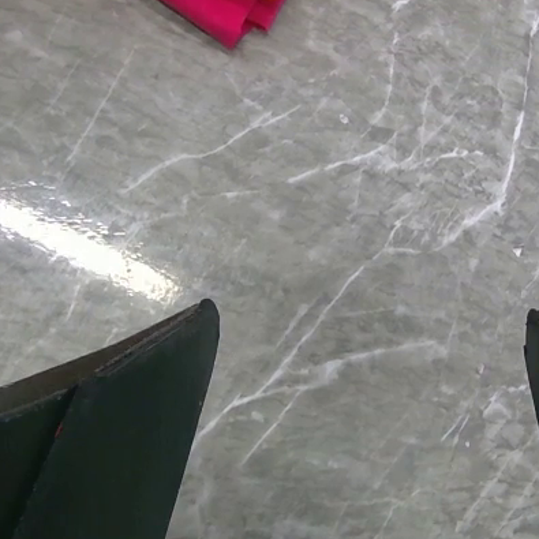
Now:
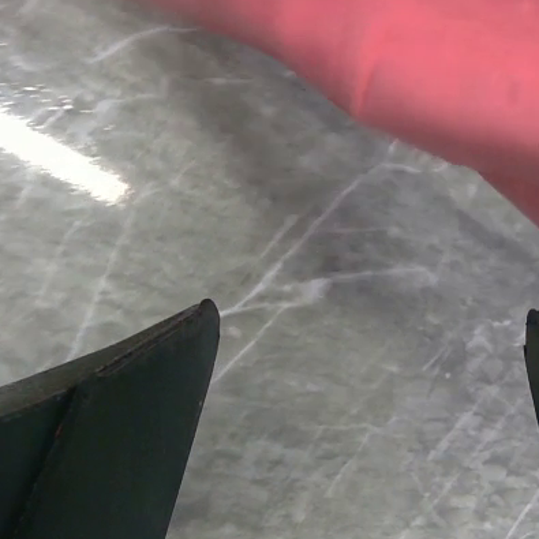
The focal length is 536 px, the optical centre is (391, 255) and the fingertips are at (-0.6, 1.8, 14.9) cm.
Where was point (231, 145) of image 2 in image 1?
[245, 248]
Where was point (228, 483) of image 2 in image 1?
out of view
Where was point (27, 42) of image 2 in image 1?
[72, 184]
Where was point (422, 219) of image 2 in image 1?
[427, 295]
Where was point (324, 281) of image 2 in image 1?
[338, 362]
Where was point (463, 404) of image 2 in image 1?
[486, 472]
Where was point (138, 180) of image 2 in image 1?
[165, 287]
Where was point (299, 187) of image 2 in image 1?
[309, 278]
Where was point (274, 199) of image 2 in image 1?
[287, 292]
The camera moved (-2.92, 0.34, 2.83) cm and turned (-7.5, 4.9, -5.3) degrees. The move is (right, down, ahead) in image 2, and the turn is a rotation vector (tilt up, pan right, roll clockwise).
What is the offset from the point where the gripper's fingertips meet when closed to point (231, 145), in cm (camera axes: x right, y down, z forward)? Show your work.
Match in image 1: (245, 248)
Lens distortion: small
With the camera's turn undone = (245, 248) rotated by (7.5, -4.9, 5.3) degrees = (197, 160)
Parallax in x = 197 − 231 = -34 px
Pixels from centre = 197 − 391 = -194 px
Depth = (focal length × move right − pixels from centre × move ahead) ÷ parallax = (536 × (-2.92) − (-194) × 2.83) ÷ (-34) = (-1565.12 − (-549.02)) ÷ (-34) = -1016.1 ÷ (-34) = 29.9 cm
Right of the camera = (x − centre x) × depth ÷ focal length = (231 − 391) × 29.9 ÷ 536 = -8.9 cm
Down from the camera = (y − centre y) × depth ÷ focal length = (145 − 255) × 29.9 ÷ 536 = -6.1 cm
Offset = (right, down, depth) − fingertips = (-8.9, -6.1, 29.9) − (-0.6, 1.8, 14.9) = (-8.3, -7.9, 15.0) cm
Between the fingers? no
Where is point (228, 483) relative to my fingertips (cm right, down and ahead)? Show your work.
Match in image 1: out of view, so can't triangulate
Depth by eye ≈ 30.3 cm
Right of the camera = (x − centre x) × depth ÷ focal length = (228 − 391) × 30.3 ÷ 536 = -9.2 cm
Down from the camera = (y − centre y) × depth ÷ focal length = (483 − 255) × 30.3 ÷ 536 = 12.9 cm
Offset = (right, down, depth) − fingertips = (-9.2, 12.9, 30.3) − (-0.6, 1.8, 14.9) = (-8.6, 11.1, 15.4) cm
Between the fingers? no
